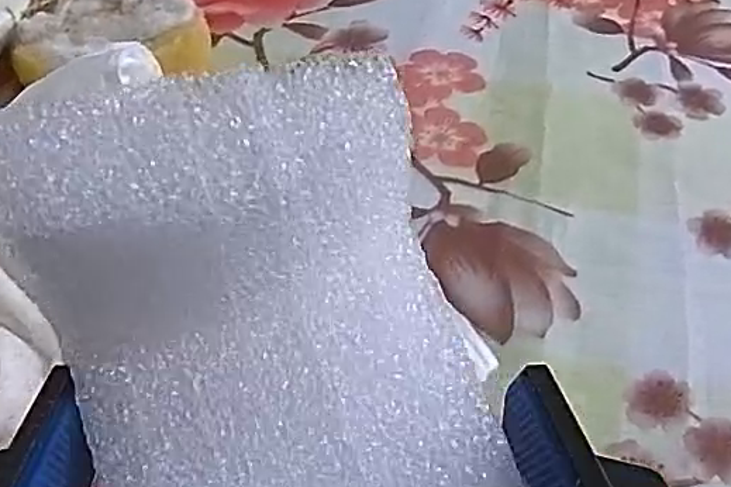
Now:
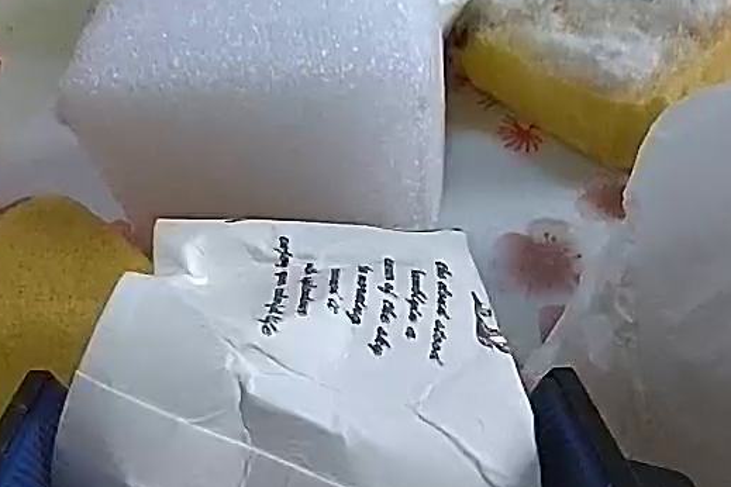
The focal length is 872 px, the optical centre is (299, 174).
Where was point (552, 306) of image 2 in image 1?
hidden
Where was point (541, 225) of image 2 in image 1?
hidden
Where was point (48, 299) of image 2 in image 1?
out of view
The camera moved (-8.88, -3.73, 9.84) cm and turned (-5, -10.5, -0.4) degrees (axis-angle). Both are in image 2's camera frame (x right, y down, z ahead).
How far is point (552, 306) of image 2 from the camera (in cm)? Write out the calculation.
Match in image 1: hidden, so can't triangulate
Estimated depth ~ 17.7 cm
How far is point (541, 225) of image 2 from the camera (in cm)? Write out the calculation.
Match in image 1: hidden, so can't triangulate
Estimated depth ~ 19.1 cm
